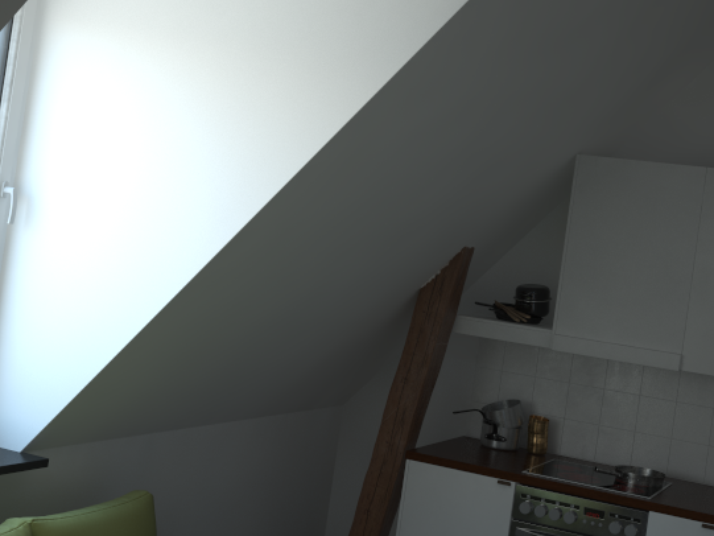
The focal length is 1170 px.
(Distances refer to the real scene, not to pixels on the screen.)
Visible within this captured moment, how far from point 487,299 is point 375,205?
72.1 inches

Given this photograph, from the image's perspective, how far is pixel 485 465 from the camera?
5205 millimetres

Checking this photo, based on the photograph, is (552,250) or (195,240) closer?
(195,240)

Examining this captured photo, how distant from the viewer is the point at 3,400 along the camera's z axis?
4113mm

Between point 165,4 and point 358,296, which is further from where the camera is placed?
point 358,296

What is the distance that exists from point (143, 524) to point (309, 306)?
107 cm

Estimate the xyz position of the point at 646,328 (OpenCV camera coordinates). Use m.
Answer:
(1.29, 0.27, 5.16)

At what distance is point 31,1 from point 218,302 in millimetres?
1214

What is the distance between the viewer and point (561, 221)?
5819 millimetres

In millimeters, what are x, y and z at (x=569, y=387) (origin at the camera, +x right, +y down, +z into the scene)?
(1053, 592, 5766)

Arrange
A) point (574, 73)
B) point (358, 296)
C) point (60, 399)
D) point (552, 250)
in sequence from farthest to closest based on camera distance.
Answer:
1. point (552, 250)
2. point (358, 296)
3. point (574, 73)
4. point (60, 399)

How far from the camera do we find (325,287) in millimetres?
4650

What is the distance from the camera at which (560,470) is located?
5295 millimetres

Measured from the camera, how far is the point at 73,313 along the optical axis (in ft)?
13.1

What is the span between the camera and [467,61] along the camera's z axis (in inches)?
149

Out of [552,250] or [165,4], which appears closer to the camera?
[165,4]

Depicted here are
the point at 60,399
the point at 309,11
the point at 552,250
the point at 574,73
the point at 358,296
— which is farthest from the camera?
the point at 552,250

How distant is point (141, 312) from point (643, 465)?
9.21 feet

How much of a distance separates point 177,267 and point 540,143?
1794 millimetres

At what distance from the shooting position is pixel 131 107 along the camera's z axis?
394 cm

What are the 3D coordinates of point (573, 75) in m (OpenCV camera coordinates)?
(0.84, -0.75, 4.49)

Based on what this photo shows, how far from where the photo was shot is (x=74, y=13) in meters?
4.06

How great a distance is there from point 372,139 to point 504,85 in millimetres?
623
